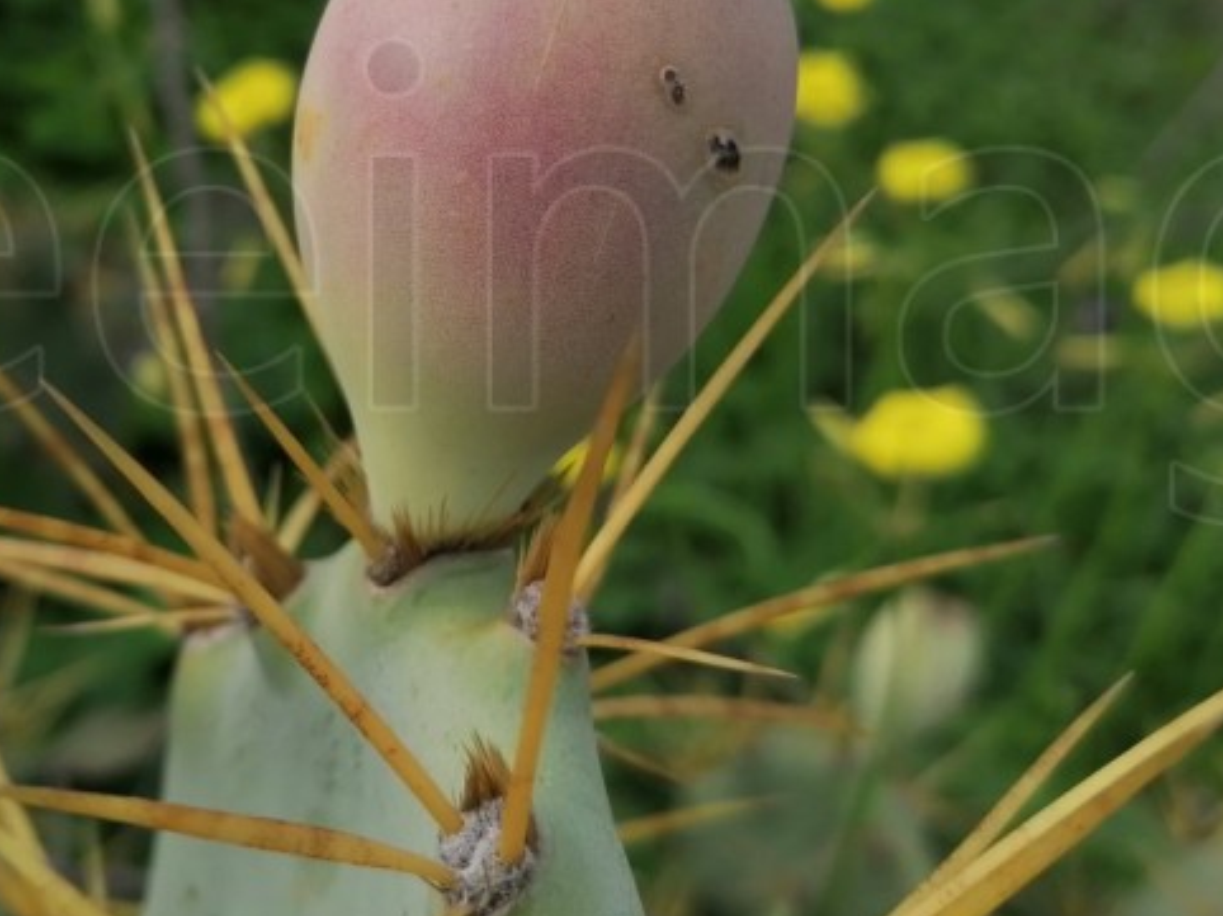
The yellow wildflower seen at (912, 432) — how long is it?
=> About 2.8 centimetres.
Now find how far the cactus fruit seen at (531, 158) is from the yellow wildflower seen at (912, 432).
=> About 25.0 centimetres.
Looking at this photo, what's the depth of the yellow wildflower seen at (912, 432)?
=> About 45.7 centimetres.
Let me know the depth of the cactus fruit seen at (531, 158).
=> About 22.1 centimetres.
